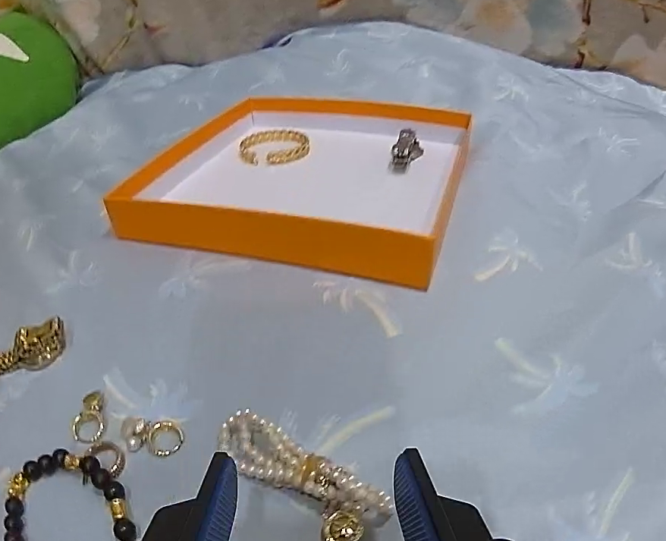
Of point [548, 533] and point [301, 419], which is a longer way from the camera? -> point [301, 419]
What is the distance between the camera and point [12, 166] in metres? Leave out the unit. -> 0.448
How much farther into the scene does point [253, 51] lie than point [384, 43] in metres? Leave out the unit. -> 0.101
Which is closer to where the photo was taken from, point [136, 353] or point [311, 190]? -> point [136, 353]
